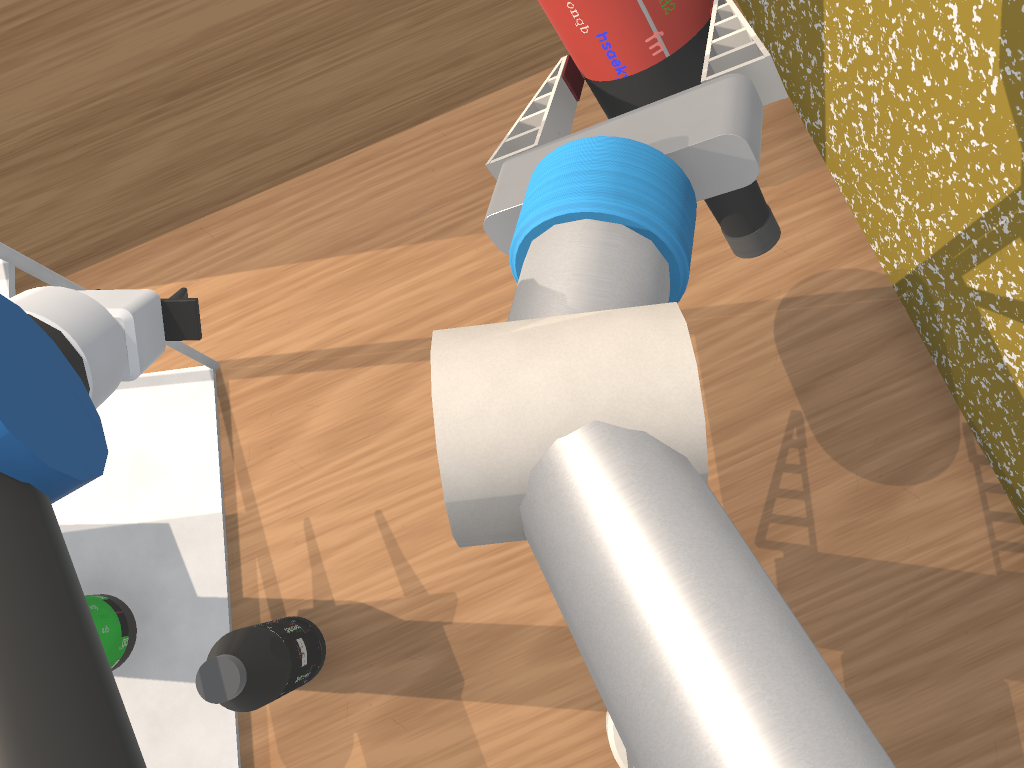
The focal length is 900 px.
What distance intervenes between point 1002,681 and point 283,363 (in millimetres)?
663

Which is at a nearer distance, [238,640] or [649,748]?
[649,748]

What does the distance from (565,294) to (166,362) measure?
611 millimetres

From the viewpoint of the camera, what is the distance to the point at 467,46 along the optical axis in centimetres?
92.9

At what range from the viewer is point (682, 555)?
23.4 cm

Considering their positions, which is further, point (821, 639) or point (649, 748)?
point (821, 639)

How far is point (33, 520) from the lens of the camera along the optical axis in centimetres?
26.8

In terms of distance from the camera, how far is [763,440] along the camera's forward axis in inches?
30.55

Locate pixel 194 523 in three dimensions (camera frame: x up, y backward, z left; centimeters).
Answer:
(-12.1, -78.1, 27.6)

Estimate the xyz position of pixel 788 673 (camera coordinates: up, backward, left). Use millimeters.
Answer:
(-69, -213, -66)

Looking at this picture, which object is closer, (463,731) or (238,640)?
(238,640)

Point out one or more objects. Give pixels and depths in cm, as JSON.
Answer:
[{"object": "bottle", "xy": [261, 663], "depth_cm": 62.8}]

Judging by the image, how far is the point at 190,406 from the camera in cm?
80.1

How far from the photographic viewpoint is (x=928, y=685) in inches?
28.88

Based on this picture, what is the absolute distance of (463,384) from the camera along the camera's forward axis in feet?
0.890

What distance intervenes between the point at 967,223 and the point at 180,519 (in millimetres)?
673

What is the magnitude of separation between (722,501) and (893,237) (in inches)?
10.42

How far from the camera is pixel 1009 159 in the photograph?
1.886ft
